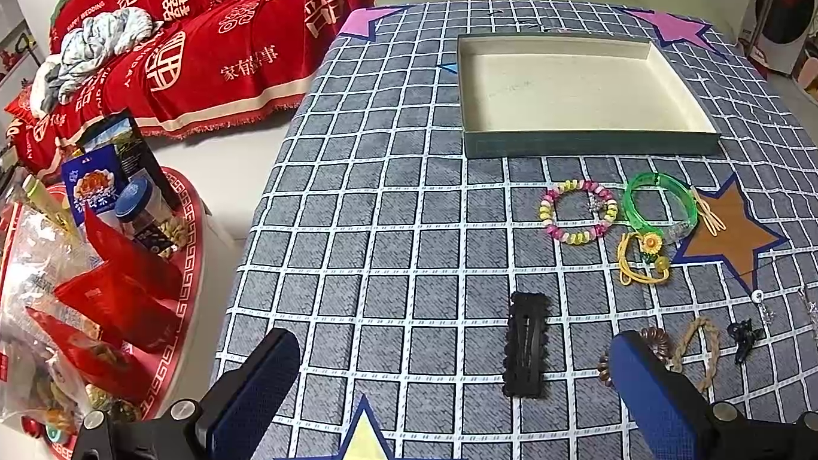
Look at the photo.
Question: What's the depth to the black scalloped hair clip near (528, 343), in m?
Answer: Maybe 0.253m.

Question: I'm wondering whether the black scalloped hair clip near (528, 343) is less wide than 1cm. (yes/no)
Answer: no

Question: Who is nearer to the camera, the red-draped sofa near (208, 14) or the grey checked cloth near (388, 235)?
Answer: The grey checked cloth is closer.

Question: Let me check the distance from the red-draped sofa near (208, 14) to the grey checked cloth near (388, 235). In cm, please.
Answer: About 146.1cm.

